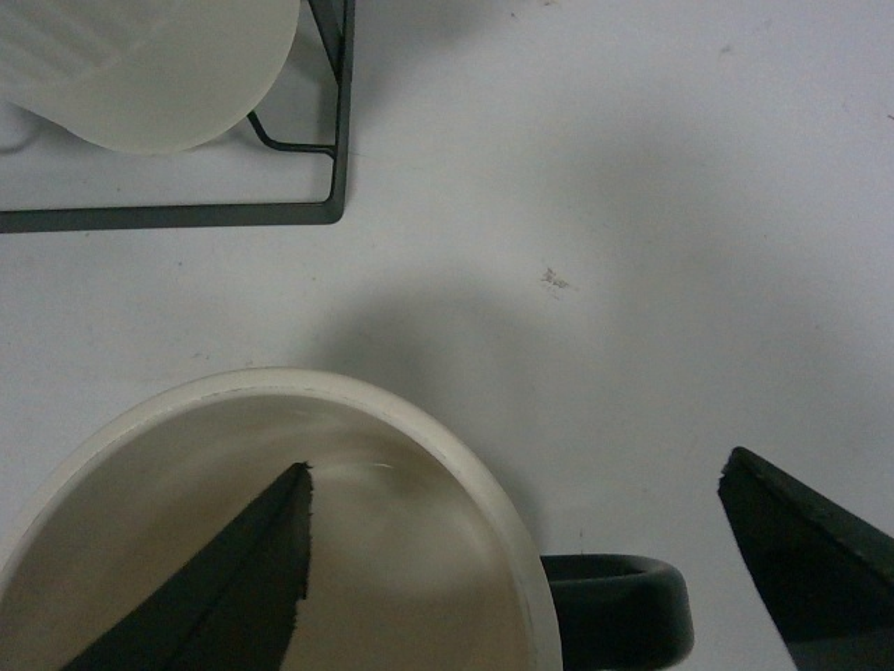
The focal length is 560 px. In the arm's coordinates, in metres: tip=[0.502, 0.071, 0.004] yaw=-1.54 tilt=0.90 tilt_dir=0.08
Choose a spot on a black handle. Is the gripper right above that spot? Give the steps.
Black handle: pixel (615, 608)
Where the gripper would land: (491, 467)
Gap right in the image: about 0.021 m
Gap up in the image: about -0.024 m
Image right, in the arm's axes = (cos(yaw), sin(yaw)) = (cos(-1.54), sin(-1.54)) = (0.031, -1.000)
Image up, in the arm's axes = (-sin(yaw), cos(yaw)) = (1.000, 0.031)
Move = gap right * image right + gap up * image up = 0.021 * (0.031, -1.000) + (-0.024) * (1.000, 0.031) = (-0.023, -0.022) m
Goal = tip + move = (0.502, 0.071) + (-0.023, -0.022) = (0.479, 0.049) m
Length of the move = sqrt((-0.023)^2 + (-0.022)^2) = 0.032 m
Lined up (within 0.02 m)? 0.032 >= 0.02, so no
